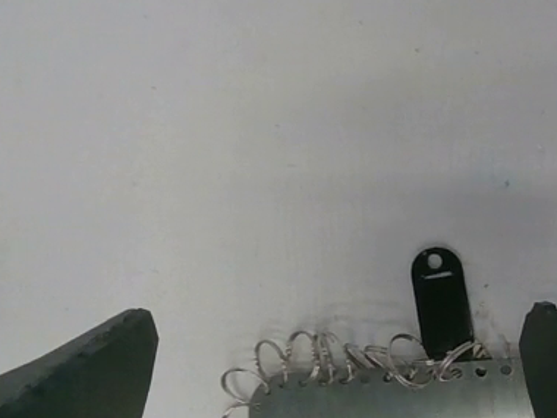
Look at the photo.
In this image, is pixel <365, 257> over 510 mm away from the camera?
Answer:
no
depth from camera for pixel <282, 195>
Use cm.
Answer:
30.1 cm
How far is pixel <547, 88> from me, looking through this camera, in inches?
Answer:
9.6 in
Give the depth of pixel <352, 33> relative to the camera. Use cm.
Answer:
28.5 cm
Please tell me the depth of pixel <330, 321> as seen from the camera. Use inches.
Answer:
11.3 in
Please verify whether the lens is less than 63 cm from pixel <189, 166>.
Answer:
yes
